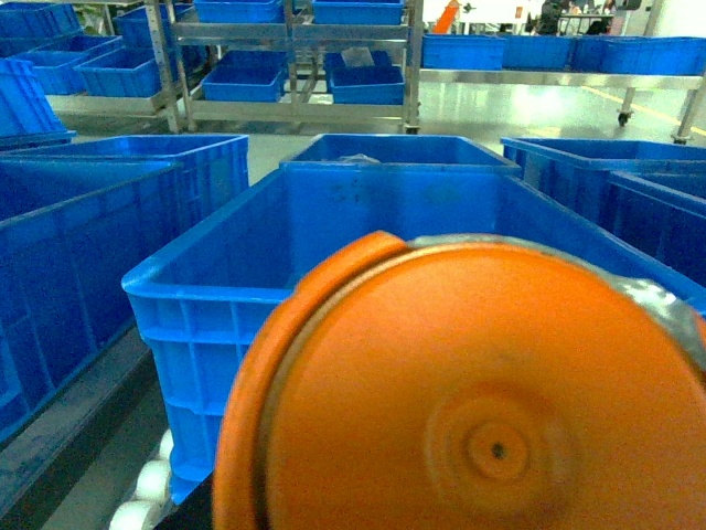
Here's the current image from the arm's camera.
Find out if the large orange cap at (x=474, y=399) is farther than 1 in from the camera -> Yes.
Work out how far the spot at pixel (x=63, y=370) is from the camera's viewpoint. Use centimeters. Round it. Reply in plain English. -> Looking through the camera, the spot at pixel (x=63, y=370) is about 40 cm away.
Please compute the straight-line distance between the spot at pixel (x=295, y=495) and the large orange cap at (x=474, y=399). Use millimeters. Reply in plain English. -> The spot at pixel (x=295, y=495) and the large orange cap at (x=474, y=399) are 32 mm apart.
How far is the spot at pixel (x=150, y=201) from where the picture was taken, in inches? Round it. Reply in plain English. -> The spot at pixel (x=150, y=201) is at a depth of 22 in.
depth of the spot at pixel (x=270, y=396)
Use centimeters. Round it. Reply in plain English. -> The spot at pixel (x=270, y=396) sits 8 cm from the camera.
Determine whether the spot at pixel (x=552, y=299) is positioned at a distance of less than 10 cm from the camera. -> Yes.
